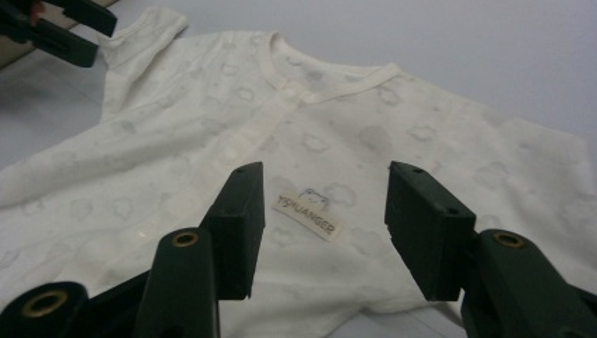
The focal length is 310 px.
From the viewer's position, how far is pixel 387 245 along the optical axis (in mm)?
153

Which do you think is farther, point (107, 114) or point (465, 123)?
point (107, 114)

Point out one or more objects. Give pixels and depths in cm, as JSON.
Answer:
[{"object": "buttoned placket", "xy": [282, 99], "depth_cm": 22.9}, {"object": "small label", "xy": [306, 214], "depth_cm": 17.1}]

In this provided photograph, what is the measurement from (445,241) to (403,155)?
118mm

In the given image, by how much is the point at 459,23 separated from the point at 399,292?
0.731 feet

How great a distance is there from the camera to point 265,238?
0.167 m

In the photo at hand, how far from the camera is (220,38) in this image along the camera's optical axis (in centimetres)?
29.4

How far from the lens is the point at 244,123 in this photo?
0.727ft

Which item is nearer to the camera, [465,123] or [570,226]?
[570,226]

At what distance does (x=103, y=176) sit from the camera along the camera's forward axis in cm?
21.5

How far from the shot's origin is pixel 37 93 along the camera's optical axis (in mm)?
291

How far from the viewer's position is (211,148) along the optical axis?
0.213 meters

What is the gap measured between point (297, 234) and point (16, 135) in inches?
10.41

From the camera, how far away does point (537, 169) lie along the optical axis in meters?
0.164

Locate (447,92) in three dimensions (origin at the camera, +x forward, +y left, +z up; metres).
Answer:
(0.207, -0.101, 0.052)

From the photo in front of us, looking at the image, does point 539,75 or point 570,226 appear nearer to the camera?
point 570,226

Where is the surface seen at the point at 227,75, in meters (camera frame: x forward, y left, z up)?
(0.258, 0.060, 0.079)

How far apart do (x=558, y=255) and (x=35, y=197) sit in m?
0.312
